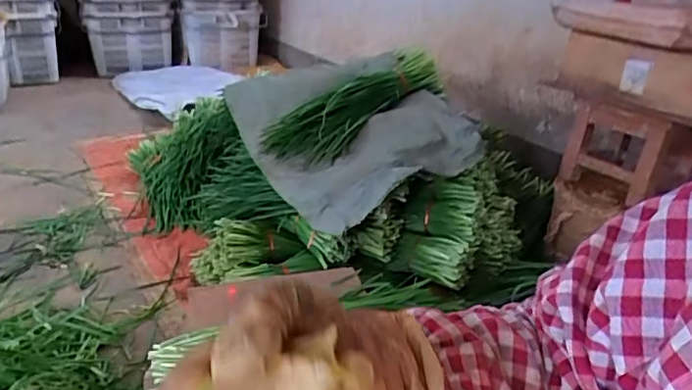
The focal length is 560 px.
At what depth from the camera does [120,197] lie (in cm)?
159.9

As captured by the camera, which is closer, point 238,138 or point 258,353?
point 258,353

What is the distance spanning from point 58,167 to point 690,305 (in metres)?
1.88

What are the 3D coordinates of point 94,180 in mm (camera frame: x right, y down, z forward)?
(-769, -43, 1699)

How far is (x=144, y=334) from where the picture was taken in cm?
112.6

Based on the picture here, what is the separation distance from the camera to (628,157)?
144.0 centimetres

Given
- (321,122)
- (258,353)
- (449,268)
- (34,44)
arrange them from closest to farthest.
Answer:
(258,353), (449,268), (321,122), (34,44)

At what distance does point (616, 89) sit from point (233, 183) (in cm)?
91.3

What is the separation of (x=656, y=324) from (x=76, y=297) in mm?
1233

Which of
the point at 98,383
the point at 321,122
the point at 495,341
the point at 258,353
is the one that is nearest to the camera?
the point at 258,353

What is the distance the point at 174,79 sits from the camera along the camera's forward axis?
2788mm

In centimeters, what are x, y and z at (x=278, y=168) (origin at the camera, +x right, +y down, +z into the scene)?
(-15.6, -6.2, 128.6)

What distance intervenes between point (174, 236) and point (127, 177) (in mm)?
365

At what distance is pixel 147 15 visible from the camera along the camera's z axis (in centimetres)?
250.8

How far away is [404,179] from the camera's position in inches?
46.23

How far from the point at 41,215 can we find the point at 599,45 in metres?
1.54

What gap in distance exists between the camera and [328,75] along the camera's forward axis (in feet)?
5.14

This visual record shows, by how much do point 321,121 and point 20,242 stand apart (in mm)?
806

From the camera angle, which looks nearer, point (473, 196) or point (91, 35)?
point (473, 196)

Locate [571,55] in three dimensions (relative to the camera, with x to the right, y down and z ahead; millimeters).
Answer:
(539, -333, 1325)

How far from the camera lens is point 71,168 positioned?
1756 mm

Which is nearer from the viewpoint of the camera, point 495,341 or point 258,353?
point 258,353

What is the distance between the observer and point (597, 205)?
4.327 feet
